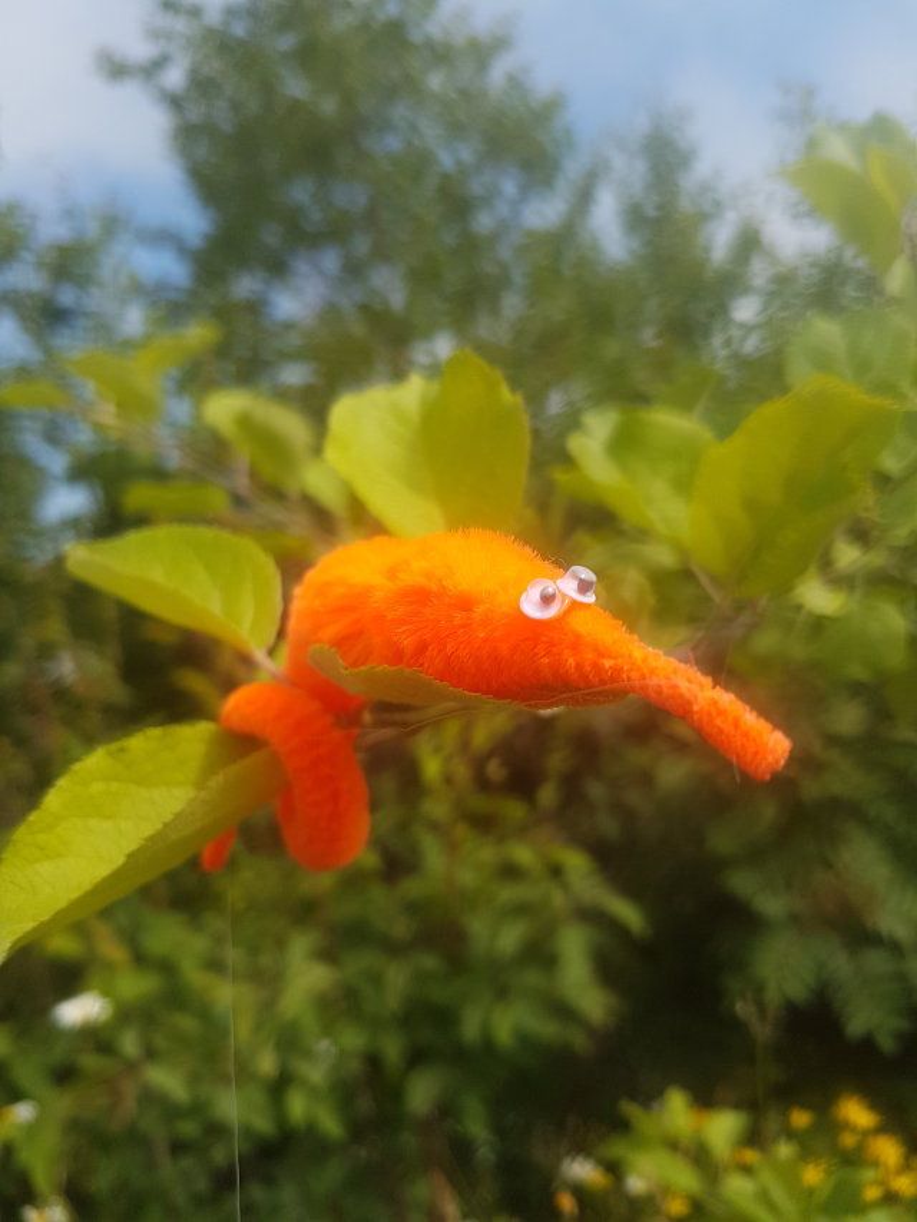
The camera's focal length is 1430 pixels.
[request] How far away does the green leaf @ 784,483 sit from the point where this was shot, in cm?
[reply] Its depth is about 21.9 cm.
